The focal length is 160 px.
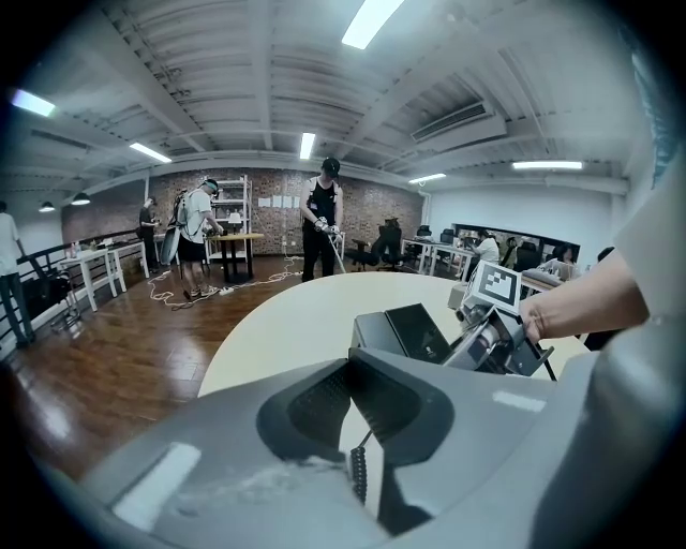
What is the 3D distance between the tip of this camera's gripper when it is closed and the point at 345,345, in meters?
0.204

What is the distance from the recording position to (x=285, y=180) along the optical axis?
3705mm

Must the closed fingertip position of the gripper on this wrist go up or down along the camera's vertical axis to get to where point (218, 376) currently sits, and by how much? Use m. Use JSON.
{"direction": "down", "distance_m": 0.109}

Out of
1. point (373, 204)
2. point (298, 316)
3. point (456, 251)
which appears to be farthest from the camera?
point (373, 204)

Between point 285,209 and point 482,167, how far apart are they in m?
5.135

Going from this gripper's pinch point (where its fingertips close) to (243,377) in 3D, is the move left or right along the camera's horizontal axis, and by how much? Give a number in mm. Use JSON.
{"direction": "left", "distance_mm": 159}

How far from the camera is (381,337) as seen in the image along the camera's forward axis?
20.7cm

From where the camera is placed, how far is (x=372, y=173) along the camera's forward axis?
4170mm

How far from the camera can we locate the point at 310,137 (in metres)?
2.105

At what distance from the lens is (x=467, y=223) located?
152.28 inches

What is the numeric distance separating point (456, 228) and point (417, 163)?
228.6 centimetres

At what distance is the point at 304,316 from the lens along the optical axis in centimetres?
37.0

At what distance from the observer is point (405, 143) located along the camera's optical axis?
2855 millimetres

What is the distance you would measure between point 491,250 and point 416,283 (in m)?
2.378

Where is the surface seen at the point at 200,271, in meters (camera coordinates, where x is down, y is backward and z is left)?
(0.043, -1.731, 1.925)

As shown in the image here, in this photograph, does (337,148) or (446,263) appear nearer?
(337,148)

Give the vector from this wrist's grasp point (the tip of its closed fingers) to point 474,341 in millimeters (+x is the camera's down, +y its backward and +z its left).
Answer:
(33, -42, -145)

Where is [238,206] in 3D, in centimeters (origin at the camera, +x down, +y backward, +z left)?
(-147.2, -327.2, 252.5)

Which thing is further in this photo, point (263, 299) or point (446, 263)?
point (446, 263)

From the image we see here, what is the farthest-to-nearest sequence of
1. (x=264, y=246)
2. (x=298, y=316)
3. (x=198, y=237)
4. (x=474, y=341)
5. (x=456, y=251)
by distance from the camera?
(x=264, y=246), (x=456, y=251), (x=198, y=237), (x=298, y=316), (x=474, y=341)

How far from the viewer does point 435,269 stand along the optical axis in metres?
3.801

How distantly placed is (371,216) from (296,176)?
2.404 metres

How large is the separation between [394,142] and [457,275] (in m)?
3.243

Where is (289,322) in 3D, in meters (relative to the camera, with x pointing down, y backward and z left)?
(0.121, -0.344, 0.125)

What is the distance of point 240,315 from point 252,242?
289.8 centimetres

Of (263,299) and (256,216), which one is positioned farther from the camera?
(256,216)

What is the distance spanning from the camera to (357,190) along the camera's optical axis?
4400 millimetres
